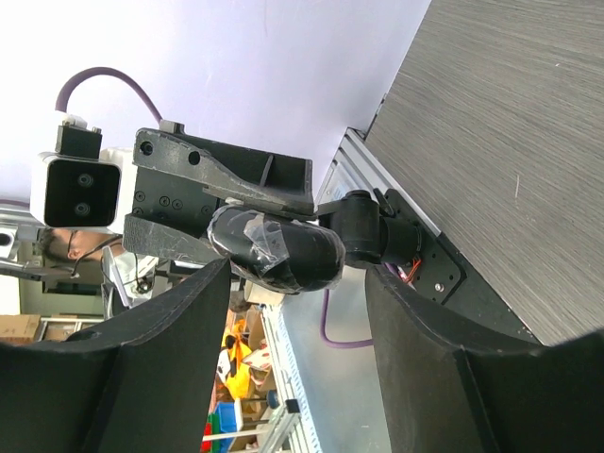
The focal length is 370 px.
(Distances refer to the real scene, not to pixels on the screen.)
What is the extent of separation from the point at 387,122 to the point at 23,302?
4203mm

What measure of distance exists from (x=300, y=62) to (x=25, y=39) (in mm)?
401

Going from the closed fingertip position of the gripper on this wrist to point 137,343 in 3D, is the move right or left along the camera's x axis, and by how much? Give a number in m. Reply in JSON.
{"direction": "left", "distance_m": 0.027}

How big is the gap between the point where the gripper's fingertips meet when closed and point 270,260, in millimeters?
25

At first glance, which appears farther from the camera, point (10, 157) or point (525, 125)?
point (10, 157)

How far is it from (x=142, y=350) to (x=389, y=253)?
1.385 ft

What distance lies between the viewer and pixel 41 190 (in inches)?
8.03

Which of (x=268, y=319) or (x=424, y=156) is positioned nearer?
(x=424, y=156)

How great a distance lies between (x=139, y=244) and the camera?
0.694 feet

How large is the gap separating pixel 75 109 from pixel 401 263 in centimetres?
55.3

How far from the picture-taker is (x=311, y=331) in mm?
760

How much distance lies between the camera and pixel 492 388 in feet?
0.168

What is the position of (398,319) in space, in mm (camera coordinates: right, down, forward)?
(24, 23, 93)

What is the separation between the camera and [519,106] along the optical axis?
0.398m

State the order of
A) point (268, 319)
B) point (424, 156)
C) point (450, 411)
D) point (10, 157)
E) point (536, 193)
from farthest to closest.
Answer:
point (268, 319) > point (10, 157) > point (424, 156) > point (536, 193) > point (450, 411)

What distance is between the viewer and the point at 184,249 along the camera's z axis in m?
0.200

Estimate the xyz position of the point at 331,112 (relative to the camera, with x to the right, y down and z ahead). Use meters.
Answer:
(0.054, -0.217, 0.706)

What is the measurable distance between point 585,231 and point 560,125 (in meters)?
0.108

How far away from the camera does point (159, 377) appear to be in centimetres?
7.4

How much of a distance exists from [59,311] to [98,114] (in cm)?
369.0

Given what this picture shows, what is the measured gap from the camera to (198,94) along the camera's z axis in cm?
61.8

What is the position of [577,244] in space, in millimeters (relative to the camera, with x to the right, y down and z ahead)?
(246, 17, 329)

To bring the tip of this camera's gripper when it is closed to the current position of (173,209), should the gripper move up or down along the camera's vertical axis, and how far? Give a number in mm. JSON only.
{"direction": "up", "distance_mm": 28}

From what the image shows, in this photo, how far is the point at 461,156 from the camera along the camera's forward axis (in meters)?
0.464

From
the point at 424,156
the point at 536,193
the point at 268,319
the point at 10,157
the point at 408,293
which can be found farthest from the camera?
the point at 268,319

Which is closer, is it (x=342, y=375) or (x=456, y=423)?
(x=456, y=423)

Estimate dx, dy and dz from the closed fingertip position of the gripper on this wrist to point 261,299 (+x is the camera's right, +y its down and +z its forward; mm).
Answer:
(-94, 153, 712)
